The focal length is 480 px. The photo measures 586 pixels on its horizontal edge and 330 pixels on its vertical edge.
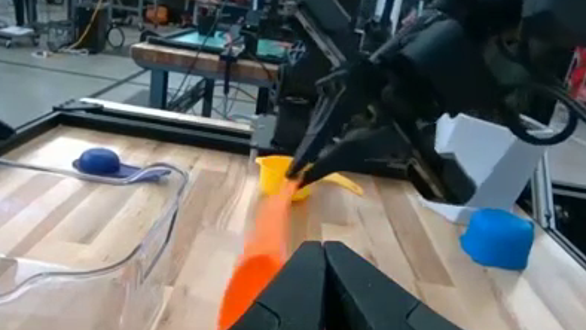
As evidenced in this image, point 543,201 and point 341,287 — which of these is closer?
point 341,287

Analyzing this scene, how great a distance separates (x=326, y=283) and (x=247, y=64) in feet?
5.670

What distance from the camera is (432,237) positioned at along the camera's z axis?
58.7 centimetres

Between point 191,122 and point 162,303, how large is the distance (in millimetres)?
488

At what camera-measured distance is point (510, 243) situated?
527 millimetres

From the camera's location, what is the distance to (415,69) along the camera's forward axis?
1.035 ft

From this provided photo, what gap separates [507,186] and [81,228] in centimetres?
51.0

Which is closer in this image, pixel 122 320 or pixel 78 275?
pixel 122 320

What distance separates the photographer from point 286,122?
0.758 metres

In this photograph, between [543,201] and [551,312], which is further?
[543,201]

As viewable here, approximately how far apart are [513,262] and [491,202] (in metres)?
0.114

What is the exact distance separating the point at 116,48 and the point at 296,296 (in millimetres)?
5907

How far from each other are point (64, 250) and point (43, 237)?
3.3 cm

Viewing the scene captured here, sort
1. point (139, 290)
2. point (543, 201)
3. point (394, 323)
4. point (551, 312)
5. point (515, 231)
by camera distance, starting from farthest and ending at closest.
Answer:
point (543, 201) → point (515, 231) → point (551, 312) → point (139, 290) → point (394, 323)

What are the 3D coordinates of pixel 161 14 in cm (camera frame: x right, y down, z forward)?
(-138.1, -157.9, 506.1)

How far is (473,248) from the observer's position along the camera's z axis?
0.548 m

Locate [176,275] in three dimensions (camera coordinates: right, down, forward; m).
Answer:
(-0.103, 0.098, 0.421)

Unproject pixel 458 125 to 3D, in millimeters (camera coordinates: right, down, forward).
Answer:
(210, -50, 615)

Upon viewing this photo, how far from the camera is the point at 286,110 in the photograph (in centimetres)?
75.2

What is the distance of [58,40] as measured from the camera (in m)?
5.418

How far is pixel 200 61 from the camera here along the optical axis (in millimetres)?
1761

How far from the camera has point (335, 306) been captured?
0.086 m

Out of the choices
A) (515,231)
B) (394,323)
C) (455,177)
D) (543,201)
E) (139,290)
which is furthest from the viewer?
(543,201)
